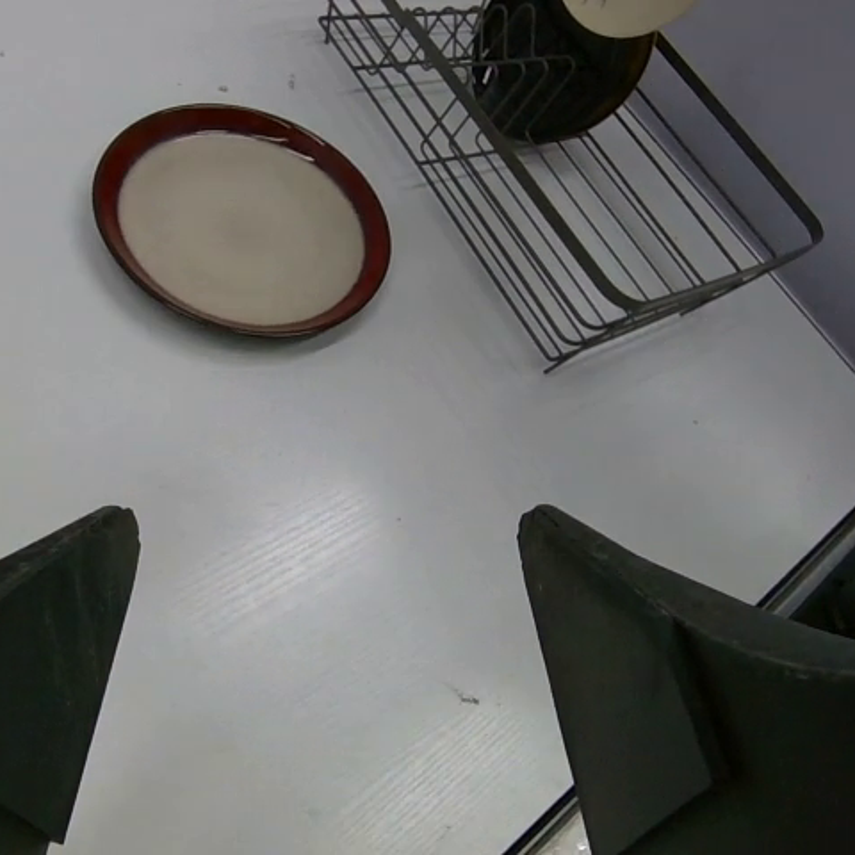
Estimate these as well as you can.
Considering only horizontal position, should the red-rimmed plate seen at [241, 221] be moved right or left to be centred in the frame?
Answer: right
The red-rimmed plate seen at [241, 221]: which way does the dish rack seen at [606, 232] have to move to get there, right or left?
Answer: left
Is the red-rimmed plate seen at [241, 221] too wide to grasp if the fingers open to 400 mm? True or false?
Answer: false
